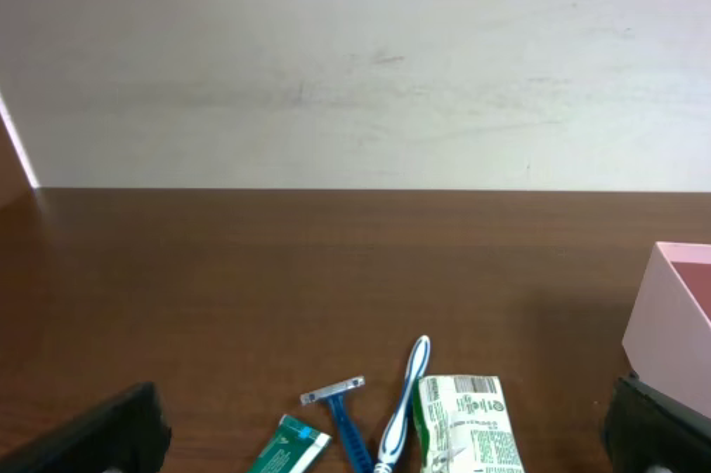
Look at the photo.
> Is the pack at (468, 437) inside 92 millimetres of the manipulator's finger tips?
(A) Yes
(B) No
B
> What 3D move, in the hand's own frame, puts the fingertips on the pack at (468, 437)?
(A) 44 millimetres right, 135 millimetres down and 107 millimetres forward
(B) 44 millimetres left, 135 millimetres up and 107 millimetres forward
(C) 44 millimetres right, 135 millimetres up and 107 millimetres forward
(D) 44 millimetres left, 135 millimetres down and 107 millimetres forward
A
